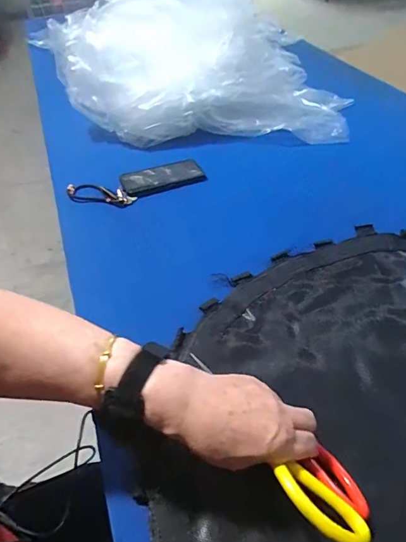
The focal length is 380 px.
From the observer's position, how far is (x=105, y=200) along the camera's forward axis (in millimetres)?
725

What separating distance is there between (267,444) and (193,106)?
72.7 centimetres

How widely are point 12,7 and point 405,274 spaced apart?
8.731ft

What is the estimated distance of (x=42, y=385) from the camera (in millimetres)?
320

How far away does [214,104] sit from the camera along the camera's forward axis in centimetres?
83.6

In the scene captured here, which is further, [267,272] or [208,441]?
[267,272]

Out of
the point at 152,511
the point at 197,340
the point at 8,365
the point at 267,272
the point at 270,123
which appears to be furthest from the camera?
the point at 270,123

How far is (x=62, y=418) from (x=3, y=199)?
1360 millimetres

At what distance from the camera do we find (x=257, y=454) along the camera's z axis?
313 millimetres

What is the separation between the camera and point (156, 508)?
14.36 inches

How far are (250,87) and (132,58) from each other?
28.4cm

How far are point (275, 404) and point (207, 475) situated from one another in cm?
11.0

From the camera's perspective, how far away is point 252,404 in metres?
0.331

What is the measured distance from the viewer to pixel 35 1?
1830 mm

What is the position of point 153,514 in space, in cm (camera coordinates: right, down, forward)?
(-4.5, 22.7, 36.2)

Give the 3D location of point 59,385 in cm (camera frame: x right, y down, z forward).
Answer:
(-11.8, 9.5, 31.8)

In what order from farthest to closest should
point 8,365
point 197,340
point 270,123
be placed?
point 270,123, point 197,340, point 8,365

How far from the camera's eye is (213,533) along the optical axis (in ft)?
1.160

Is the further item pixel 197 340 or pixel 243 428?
pixel 197 340

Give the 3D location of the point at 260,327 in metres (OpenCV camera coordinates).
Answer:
(0.079, 0.077, 0.517)

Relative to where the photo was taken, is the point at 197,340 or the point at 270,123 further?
the point at 270,123

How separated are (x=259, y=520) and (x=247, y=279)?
30.1 centimetres

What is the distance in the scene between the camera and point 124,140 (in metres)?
0.875
